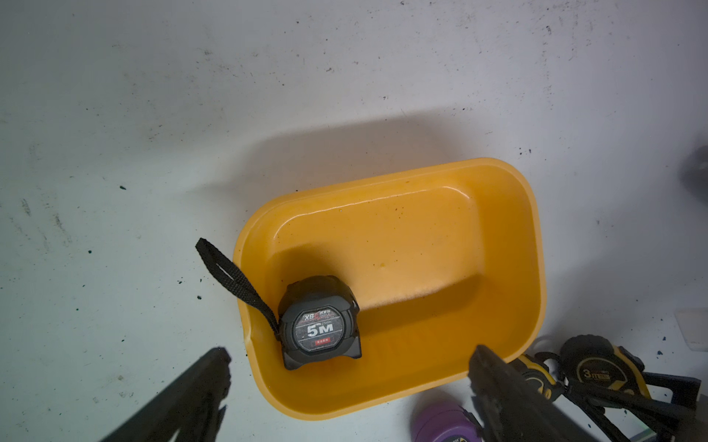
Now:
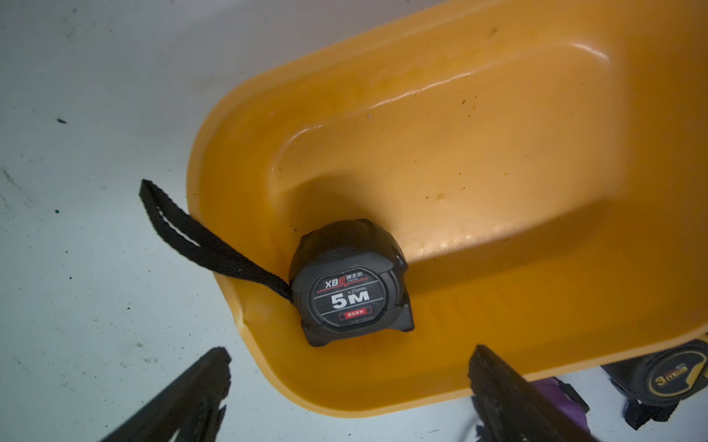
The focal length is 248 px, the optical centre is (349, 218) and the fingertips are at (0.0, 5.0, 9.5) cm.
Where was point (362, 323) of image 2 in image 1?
[326, 349]
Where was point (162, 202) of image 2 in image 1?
[214, 253]
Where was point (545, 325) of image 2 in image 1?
[445, 353]
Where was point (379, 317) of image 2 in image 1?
[338, 344]
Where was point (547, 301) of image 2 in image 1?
[448, 338]
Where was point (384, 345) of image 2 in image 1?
[339, 369]
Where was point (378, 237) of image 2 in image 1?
[342, 287]
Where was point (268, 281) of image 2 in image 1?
[266, 313]
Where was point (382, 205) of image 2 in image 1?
[344, 268]
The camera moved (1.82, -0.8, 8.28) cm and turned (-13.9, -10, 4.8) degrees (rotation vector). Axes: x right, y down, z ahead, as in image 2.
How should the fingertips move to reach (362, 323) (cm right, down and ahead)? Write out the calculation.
Same point in image 1: (326, 349)
Lens distortion: small, but non-square pixels can throw off triangulation
Depth by eye ~ 14.6 cm
Right of the camera ~ 0.7 cm
Down from the camera ~ 5.8 cm
From the fingertips = (right, down, depth) - fingertips = (0.7, 5.8, 14.6) - (0.0, 5.0, 9.5) = (0.7, 0.8, 5.1) cm
Would the fingertips close on that exact spot? no
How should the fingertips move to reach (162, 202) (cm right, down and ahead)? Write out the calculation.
Same point in image 1: (214, 253)
Lens distortion: small
Corrected for the turn = (214, 253) rotated by (13.9, 10, -4.8) degrees = (267, 201)
Parallax in x = 267 - 162 = 105 px
Pixels from centre = 267 - 349 = -82 px
Depth = (focal length * move right - pixels from centre * move ahead) / parallax = (248 * 1.82 - (-82) * 8.28) / 105 = (451.36 - (-678.96)) / 105 = 1130.32 / 105 = 10.8 cm
Right of the camera = (x - centre x) * depth / focal length = (162 - 349) * 10.8 / 248 = -8.1 cm
Down from the camera = (y - centre y) * depth / focal length = (202 - 218) * 10.8 / 248 = -0.7 cm
From the fingertips = (right, down, depth) - fingertips = (-8.1, -0.7, 10.8) - (0.0, 5.0, 9.5) = (-8.1, -5.7, 1.3) cm
Would the fingertips close on that exact spot? no
